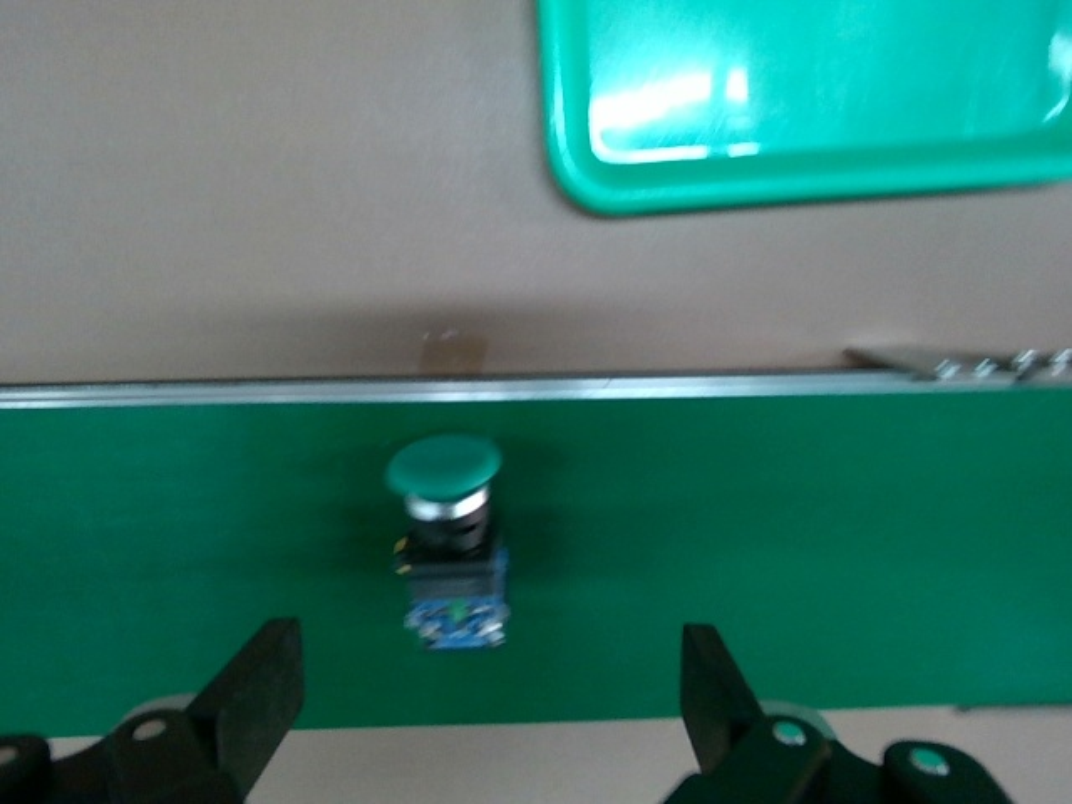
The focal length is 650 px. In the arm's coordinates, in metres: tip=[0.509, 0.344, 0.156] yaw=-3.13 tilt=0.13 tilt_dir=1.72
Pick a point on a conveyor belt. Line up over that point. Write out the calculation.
Conveyor belt: pixel (754, 555)
Where the gripper would land: (505, 501)
Gap right in the image ~ 0.101 m
Gap up in the image ~ -0.026 m
Image right, in the arm's axes = (cos(yaw), sin(yaw)) = (cos(-3.13), sin(-3.13)) = (-1.000, -0.012)
Image up, in the arm's axes = (-sin(yaw), cos(yaw)) = (0.012, -1.000)
Move = gap right * image right + gap up * image up = 0.101 * (-1.000, -0.012) + (-0.026) * (0.012, -1.000) = (-0.101, 0.025) m
New position = tip + move = (0.509, 0.344) + (-0.101, 0.025) = (0.408, 0.369) m
Distance to move = sqrt((-0.101)**2 + 0.025**2) = 0.104 m
Lined up before moving (within 0.02 m)? 0.104 >= 0.02, so no
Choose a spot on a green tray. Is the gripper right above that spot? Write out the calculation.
Green tray: pixel (804, 101)
Where the gripper would land: (505, 501)
Gap right in the image ~ 0.134 m
Gap up in the image ~ 0.158 m
Image right, in the arm's axes = (cos(yaw), sin(yaw)) = (cos(-3.13), sin(-3.13)) = (-1.000, -0.012)
Image up, in the arm's axes = (-sin(yaw), cos(yaw)) = (0.012, -1.000)
Move = gap right * image right + gap up * image up = 0.134 * (-1.000, -0.012) + 0.158 * (0.012, -1.000) = (-0.132, -0.160) m
New position = tip + move = (0.509, 0.344) + (-0.132, -0.160) = (0.377, 0.184) m
Distance to move = sqrt((-0.132)**2 + (-0.160)**2) = 0.207 m
Lined up (within 0.02 m)? 0.207 >= 0.02, so no
